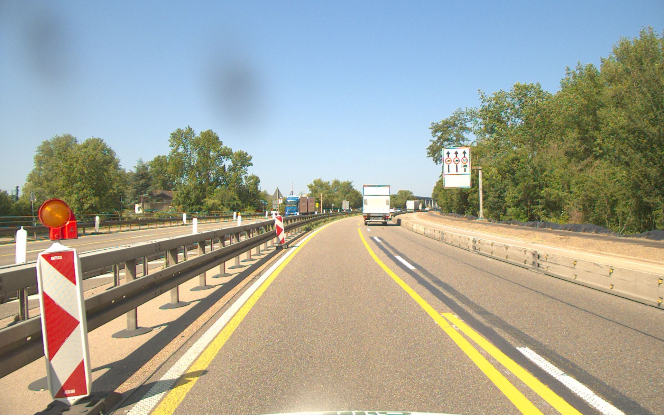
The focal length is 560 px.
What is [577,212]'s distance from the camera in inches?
1585

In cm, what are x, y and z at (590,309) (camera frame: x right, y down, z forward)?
(386, 153, 850)

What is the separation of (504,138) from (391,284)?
51851 millimetres

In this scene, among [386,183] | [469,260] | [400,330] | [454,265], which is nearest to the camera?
[400,330]

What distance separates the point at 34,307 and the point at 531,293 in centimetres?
955

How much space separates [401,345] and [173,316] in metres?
3.61

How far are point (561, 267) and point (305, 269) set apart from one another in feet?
19.6

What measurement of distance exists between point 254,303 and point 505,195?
167 feet

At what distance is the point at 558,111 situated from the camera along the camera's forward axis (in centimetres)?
6280

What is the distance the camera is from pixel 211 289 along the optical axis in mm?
10622

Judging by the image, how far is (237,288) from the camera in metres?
10.4

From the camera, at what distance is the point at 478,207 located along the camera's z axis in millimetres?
74690

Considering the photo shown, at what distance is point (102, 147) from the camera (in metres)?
53.7

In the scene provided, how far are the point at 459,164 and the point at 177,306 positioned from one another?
5492 centimetres

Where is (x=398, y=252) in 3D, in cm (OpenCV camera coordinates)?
(206, 157, 1878)

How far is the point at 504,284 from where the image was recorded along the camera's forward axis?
11.3 m

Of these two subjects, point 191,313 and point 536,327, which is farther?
point 191,313

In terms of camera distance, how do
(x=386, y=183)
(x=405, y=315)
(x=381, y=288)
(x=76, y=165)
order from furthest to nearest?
(x=76, y=165) > (x=386, y=183) > (x=381, y=288) > (x=405, y=315)

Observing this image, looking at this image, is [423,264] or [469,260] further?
[469,260]

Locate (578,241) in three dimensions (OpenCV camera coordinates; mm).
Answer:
(10082, 1472, 23359)

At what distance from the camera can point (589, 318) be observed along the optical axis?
778 cm

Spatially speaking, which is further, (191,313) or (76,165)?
(76,165)

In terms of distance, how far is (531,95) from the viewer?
2537 inches
